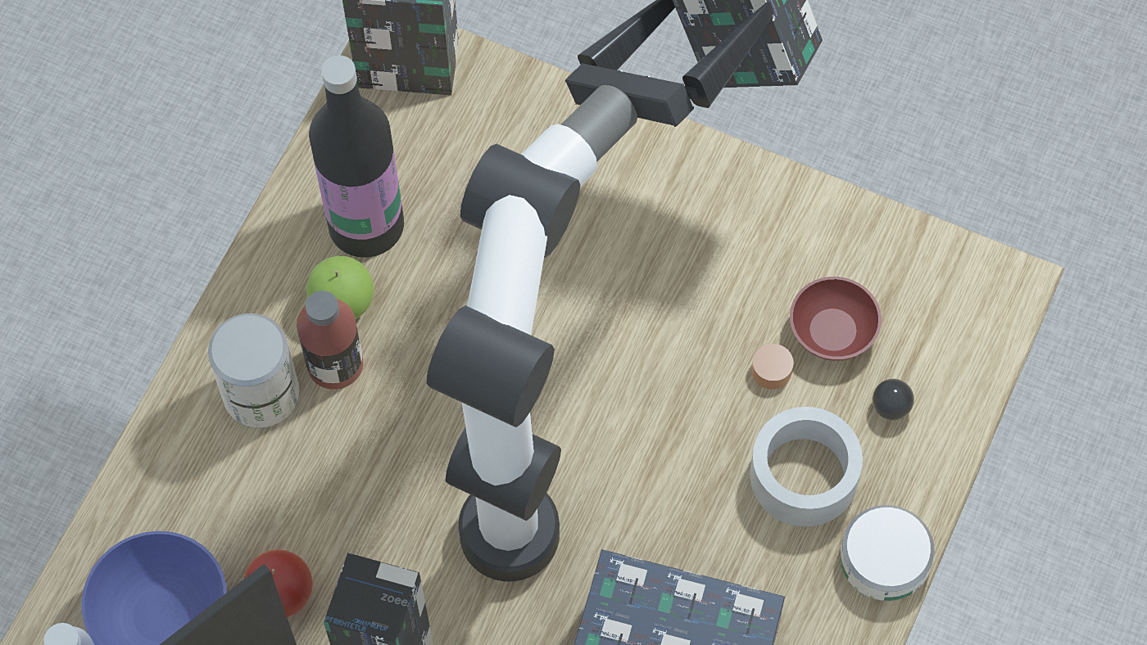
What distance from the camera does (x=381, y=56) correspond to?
100.03 inches

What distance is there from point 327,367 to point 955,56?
1523 mm

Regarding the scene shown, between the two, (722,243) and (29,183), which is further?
(29,183)

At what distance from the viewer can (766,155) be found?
256.7 centimetres

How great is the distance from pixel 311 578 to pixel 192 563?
0.115 metres

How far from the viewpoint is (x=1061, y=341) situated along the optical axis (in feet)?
11.363

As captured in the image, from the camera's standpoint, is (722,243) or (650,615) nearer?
(650,615)

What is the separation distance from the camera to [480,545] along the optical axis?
2.358 m

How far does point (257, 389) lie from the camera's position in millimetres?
2360

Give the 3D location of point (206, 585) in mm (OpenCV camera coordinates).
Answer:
(-340, 244, 2363)

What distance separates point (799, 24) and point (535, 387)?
1.565ft

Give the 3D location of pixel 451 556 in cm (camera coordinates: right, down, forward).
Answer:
(-11.4, 22.0, 239.1)

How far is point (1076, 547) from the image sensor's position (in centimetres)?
334.0

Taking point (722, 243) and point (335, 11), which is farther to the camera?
point (335, 11)

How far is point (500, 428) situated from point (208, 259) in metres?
1.526

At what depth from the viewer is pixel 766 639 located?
225.5 centimetres

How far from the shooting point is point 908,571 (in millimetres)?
2344
